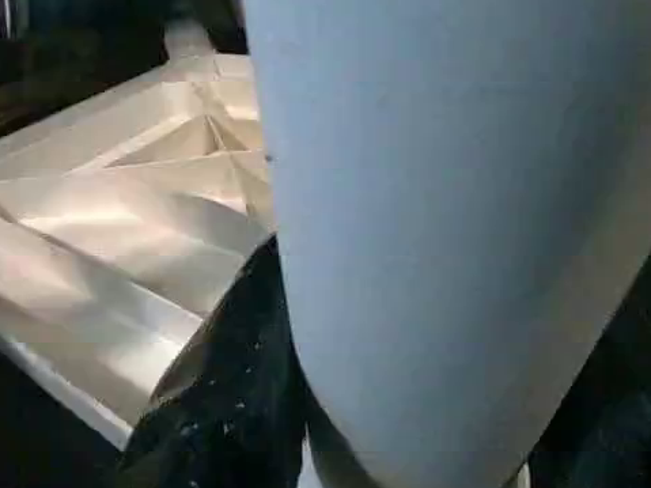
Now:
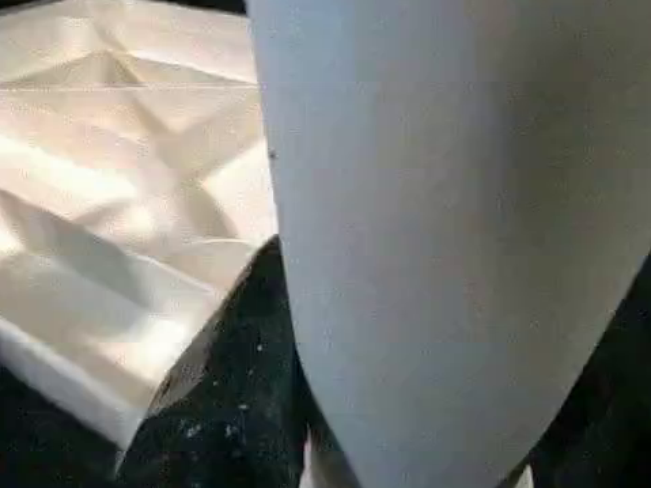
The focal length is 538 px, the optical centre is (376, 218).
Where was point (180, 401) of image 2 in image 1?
on the gripper
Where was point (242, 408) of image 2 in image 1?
on the gripper
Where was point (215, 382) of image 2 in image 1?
on the gripper
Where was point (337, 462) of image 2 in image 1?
on the gripper
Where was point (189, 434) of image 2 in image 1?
on the gripper
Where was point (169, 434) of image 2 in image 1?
on the gripper
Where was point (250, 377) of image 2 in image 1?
on the gripper
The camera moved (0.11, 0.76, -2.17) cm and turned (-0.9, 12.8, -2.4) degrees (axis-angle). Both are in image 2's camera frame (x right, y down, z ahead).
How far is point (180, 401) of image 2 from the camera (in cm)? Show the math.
Same point in image 1: it moves with the camera, so can't triangulate
Depth ≈ 6.1 cm
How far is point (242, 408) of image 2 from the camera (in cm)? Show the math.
Same point in image 1: it moves with the camera, so can't triangulate
Depth ≈ 6.2 cm
